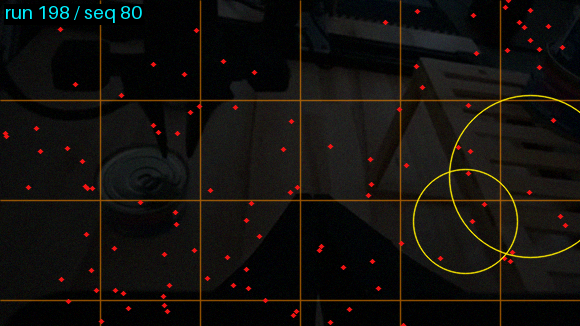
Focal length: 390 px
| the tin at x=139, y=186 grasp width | 3.1 inches |
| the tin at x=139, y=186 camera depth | 14.1 inches |
